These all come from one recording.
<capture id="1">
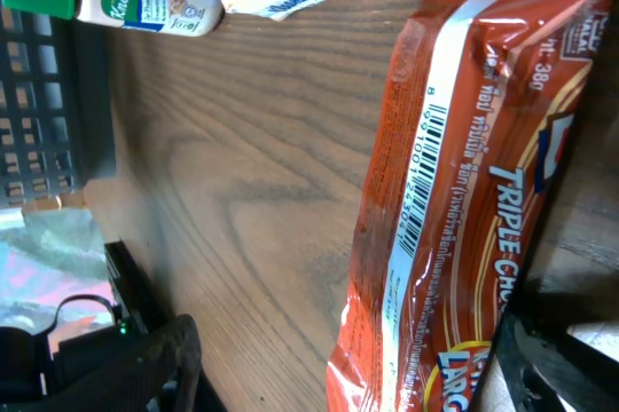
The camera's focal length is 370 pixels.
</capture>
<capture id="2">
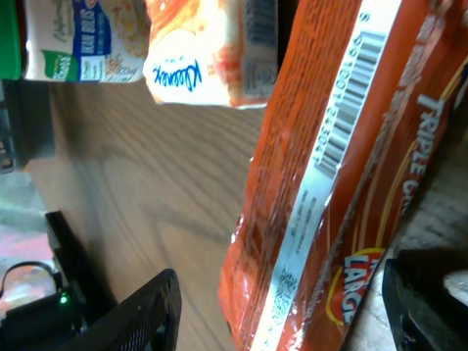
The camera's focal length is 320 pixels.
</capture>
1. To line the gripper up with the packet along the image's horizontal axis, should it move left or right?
right
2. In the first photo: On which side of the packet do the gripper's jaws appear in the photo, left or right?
left
